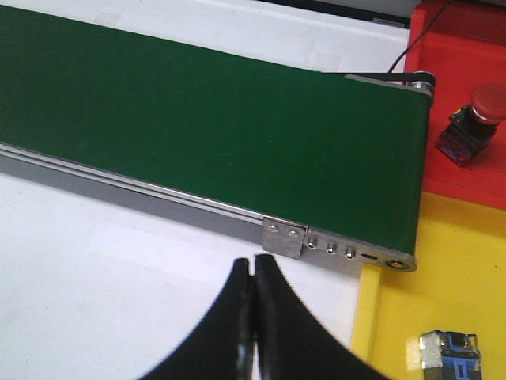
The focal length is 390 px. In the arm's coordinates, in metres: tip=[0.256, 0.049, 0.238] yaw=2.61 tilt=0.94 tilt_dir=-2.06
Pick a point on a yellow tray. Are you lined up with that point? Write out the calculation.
Yellow tray: pixel (455, 292)
Where the gripper would land if lowered straight down: (278, 377)
Gap right in the image ≈ 0.151 m
Gap up in the image ≈ 0.056 m
Image right, in the arm's axes = (cos(yaw), sin(yaw)) = (cos(2.61), sin(2.61)) = (-0.862, 0.507)
Image up, in the arm's axes = (-sin(yaw), cos(yaw)) = (-0.507, -0.862)
Move = gap right × image right + gap up × image up = 0.151 × (-0.862, 0.507) + 0.056 × (-0.507, -0.862) = (-0.159, 0.028) m
New position = tip + move = (0.256, 0.049) + (-0.159, 0.028) = (0.097, 0.077) m
Distance to move = √((-0.159)² + 0.028²) = 0.161 m
Lined up (within 0.02 m)? 0.161 ≥ 0.02, so no
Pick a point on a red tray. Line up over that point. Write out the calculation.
Red tray: pixel (462, 49)
Where the gripper would land if lowered straight down: (278, 377)
Gap right in the image ≈ 0.234 m
Gap up in the image ≈ 0.327 m
Image right, in the arm's axes = (cos(yaw), sin(yaw)) = (cos(2.61), sin(2.61)) = (-0.862, 0.507)
Image up, in the arm's axes = (-sin(yaw), cos(yaw)) = (-0.507, -0.862)
Move = gap right × image right + gap up × image up = 0.234 × (-0.862, 0.507) + 0.327 × (-0.507, -0.862) = (-0.367, -0.163) m
New position = tip + move = (0.256, 0.049) + (-0.367, -0.163) = (-0.111, -0.114) m
Distance to move = √((-0.367)² + (-0.163)²) = 0.402 m
Already lined up (within 0.02 m)? 0.402 ≥ 0.02, so no
